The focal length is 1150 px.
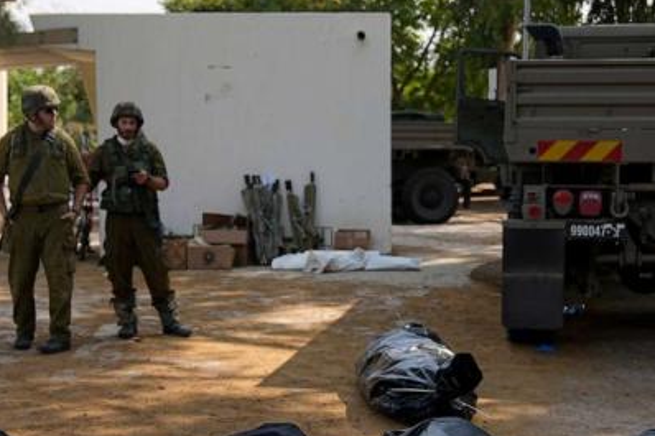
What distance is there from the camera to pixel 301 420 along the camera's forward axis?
5.83 meters

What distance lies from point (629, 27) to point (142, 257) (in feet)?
15.7

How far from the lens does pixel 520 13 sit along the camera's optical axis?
23.4 meters

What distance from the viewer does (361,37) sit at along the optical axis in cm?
1385

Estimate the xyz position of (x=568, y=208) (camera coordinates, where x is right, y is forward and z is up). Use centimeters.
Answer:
(157, 740, 6)

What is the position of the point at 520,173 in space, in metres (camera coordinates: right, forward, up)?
(1.30, 7.65, 0.30)

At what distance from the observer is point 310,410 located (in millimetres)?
6050

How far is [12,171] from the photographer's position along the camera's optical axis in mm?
7629

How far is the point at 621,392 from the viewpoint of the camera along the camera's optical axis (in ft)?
21.5

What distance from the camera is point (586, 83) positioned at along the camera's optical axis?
7.30 metres

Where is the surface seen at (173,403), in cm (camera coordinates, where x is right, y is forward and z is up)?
(-83, 624, -101)

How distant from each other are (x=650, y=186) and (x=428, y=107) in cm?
2972

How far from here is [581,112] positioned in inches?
288

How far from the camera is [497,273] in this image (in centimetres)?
1174

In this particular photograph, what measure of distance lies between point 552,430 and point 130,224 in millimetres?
3489

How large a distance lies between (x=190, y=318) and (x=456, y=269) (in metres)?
4.35

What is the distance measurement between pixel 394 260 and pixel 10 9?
208 inches

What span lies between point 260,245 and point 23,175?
234 inches
